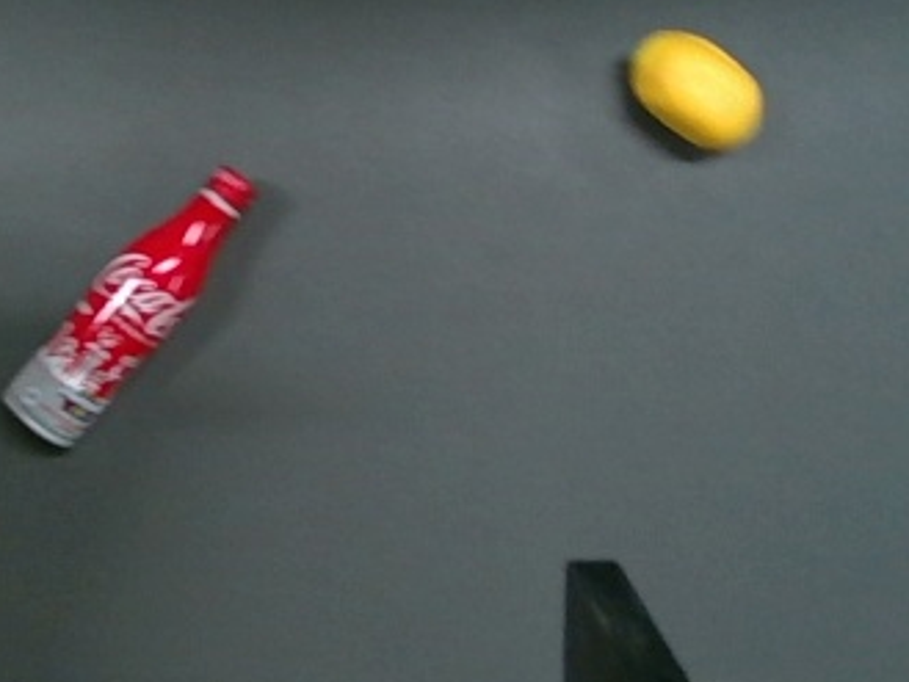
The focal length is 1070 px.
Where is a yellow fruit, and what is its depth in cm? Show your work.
Location: (686, 78)
Opposite edges: (641, 43), (753, 136)
Apparent span = sqrt((753 - 641)**2 + (136 - 43)**2) = 146 px
Physical span ~ 8.5 cm
Depth = focal length * physical span / apparent span = 1070 * 8.5 / 146 = 62.3 cm
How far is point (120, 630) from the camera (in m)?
0.638
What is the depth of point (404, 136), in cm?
66.1
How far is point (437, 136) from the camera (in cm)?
66.0
